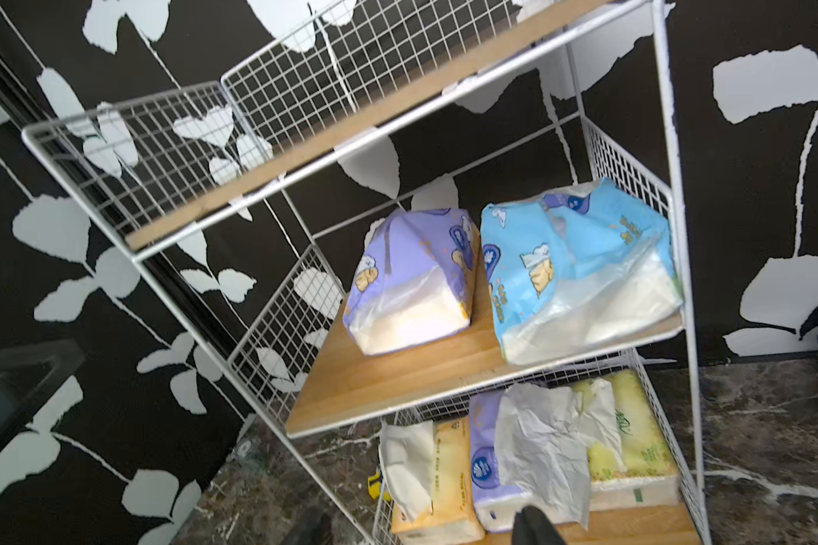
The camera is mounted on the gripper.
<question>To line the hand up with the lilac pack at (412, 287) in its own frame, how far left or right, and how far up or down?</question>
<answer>left by 5 millimetres, down by 28 millimetres</answer>
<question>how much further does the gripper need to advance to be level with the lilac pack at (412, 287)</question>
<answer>189 millimetres</answer>
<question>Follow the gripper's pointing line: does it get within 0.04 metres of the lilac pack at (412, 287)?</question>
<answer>yes</answer>
